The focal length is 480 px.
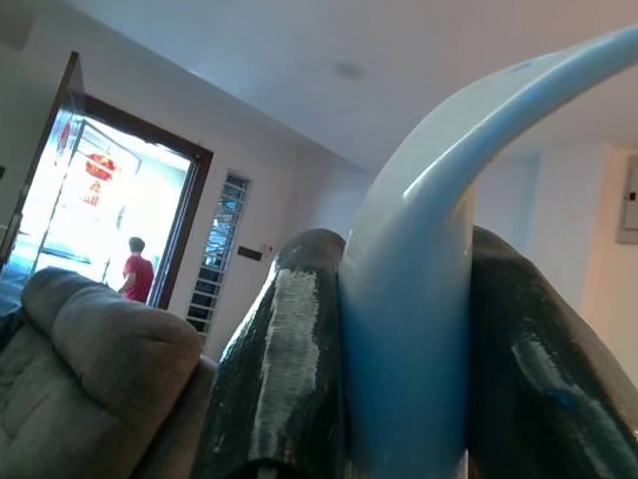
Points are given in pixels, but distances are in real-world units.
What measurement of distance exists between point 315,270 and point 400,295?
0.045ft

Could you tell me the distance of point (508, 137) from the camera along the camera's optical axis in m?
0.066

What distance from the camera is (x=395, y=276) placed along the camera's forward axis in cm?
6.6

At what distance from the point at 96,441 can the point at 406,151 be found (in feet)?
3.275

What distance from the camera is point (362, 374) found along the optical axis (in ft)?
0.230

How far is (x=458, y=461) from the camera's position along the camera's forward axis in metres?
0.073

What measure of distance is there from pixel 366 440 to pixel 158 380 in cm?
95.2

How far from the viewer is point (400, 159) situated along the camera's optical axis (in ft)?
0.254

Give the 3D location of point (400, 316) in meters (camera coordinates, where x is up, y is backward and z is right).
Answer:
(-0.011, -0.067, 0.011)

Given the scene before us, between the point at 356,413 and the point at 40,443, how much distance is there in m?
1.086

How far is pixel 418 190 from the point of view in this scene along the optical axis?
0.215 ft

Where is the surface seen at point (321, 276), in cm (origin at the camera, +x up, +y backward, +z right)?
(-0.5, -7.2, 0.0)

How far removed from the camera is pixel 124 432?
0.901 m

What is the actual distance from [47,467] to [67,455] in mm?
46

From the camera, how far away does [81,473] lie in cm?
87.6

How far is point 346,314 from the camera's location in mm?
70

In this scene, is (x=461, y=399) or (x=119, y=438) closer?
(x=461, y=399)

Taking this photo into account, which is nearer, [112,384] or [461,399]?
[461,399]

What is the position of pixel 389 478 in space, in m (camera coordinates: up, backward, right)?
(-0.036, -0.072, 0.011)
